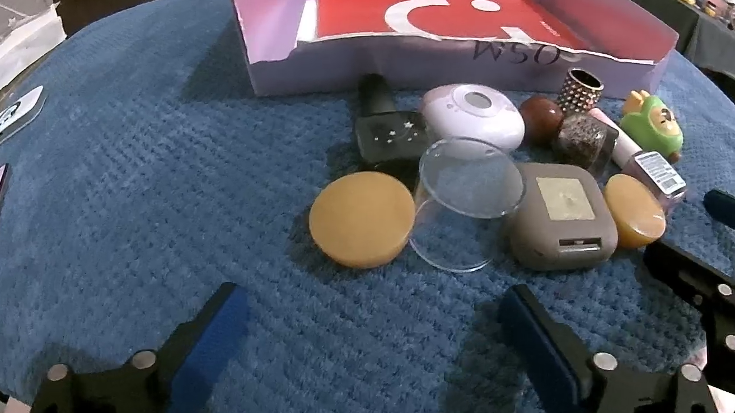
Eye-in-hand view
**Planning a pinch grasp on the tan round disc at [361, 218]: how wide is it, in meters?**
About 0.036 m across.

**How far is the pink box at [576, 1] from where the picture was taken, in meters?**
It's roughly 0.286 m from the lens.

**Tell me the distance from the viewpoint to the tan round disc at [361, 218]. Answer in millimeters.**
Depth: 120 mm.

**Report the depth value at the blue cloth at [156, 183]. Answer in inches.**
I'd say 5.9 in.

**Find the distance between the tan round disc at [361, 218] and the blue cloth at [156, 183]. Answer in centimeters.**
Straight line: 11.0 cm.

